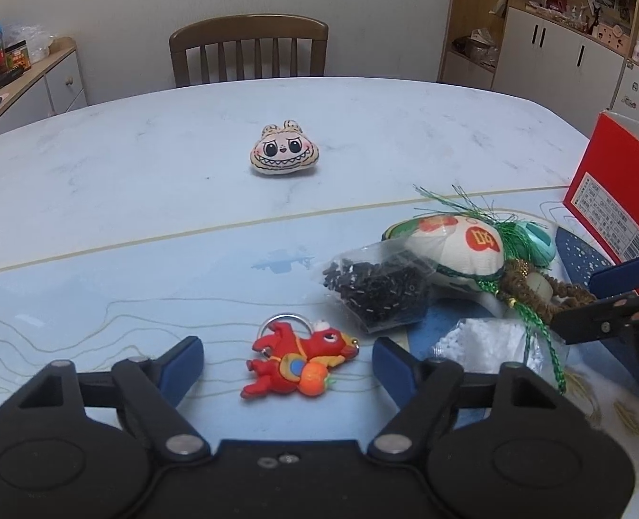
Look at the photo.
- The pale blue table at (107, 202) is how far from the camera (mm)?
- I'd estimate 245 millimetres.
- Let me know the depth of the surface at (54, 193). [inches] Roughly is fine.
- I'd estimate 10 inches.
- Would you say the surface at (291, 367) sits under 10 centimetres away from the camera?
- No.
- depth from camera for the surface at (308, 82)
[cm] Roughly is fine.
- Its depth is about 45 centimetres.
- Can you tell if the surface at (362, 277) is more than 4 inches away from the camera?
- Yes.
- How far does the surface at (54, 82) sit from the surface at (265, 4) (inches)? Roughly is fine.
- 26 inches
